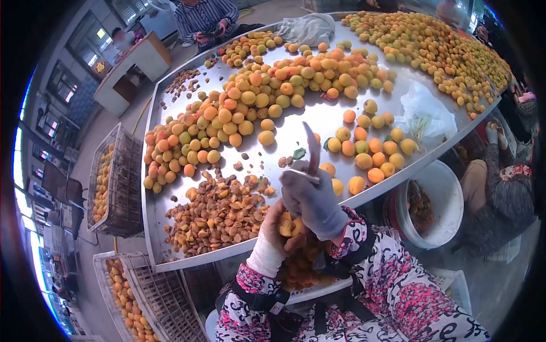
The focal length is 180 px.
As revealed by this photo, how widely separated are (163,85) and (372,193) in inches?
48.69

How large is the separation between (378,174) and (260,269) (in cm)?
35.0

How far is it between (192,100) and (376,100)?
0.80 metres

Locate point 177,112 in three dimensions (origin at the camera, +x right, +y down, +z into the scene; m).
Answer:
(-0.490, -0.300, 0.687)

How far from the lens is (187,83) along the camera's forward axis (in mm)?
748

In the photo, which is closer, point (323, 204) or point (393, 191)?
point (323, 204)

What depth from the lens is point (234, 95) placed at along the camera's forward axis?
483 millimetres

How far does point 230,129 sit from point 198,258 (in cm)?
38.5

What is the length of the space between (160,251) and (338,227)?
0.59 metres

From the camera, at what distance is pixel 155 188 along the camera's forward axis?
52.7 cm

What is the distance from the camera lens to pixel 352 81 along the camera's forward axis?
49.4 centimetres

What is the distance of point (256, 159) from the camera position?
1.684ft

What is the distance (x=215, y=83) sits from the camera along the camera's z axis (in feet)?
2.35

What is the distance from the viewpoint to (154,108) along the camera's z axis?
0.72 meters

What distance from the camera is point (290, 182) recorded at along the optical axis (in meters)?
0.19

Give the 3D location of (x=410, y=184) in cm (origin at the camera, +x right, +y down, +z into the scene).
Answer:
(58.1, 4.2, 61.9)

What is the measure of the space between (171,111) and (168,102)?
0.10 metres

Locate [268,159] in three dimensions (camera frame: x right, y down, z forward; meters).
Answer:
(-0.035, -0.046, 0.516)

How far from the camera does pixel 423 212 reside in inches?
22.69
